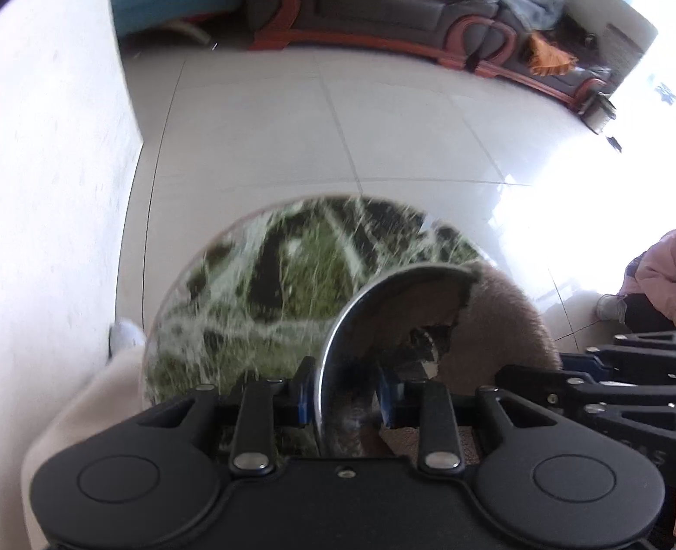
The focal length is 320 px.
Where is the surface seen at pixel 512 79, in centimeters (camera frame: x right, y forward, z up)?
(123.2, 176.5, 142.5)

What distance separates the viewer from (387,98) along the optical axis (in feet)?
4.119

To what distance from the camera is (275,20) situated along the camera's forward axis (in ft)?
3.753

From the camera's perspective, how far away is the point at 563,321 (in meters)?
0.887

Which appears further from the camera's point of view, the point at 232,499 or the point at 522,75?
the point at 522,75

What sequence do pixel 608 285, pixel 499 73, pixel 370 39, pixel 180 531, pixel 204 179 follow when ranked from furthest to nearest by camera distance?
pixel 499 73 → pixel 370 39 → pixel 608 285 → pixel 204 179 → pixel 180 531

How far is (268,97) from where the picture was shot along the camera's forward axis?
1123 mm

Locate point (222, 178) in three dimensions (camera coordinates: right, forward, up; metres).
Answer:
(-0.345, 0.892, 0.288)

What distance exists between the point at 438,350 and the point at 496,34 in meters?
2.031

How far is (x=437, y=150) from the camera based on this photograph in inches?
44.73

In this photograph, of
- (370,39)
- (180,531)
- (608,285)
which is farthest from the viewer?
(370,39)

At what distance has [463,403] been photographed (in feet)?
0.304

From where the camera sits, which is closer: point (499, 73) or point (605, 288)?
point (605, 288)

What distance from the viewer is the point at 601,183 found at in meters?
1.430

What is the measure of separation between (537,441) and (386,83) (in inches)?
62.76

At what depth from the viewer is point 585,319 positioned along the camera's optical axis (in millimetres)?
914

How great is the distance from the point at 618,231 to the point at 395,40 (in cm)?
156.0

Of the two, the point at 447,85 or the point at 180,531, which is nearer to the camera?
the point at 180,531

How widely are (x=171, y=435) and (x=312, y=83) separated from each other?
145.2cm

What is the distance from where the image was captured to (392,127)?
45.28 inches

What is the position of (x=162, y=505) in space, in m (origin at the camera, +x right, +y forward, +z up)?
(-0.034, 0.043, -0.043)

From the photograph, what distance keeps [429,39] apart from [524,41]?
66.9 centimetres

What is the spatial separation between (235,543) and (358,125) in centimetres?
124.3
